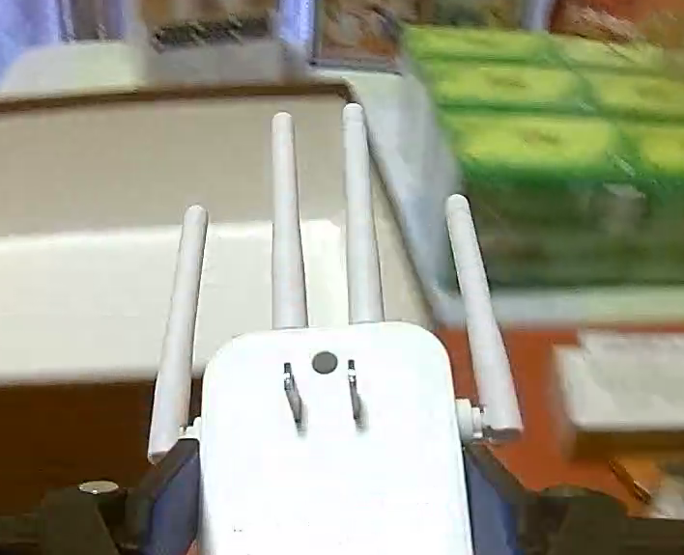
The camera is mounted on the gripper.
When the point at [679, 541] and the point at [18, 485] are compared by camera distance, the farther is the point at [18, 485].
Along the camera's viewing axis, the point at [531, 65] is 55.9 centimetres out.
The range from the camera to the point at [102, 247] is 49.9 centimetres.
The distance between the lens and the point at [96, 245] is 50.1 centimetres.
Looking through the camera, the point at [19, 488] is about 30.3 centimetres away.
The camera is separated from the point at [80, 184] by 47.8 centimetres.
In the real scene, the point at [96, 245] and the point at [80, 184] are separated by 4.8 centimetres, point to point.
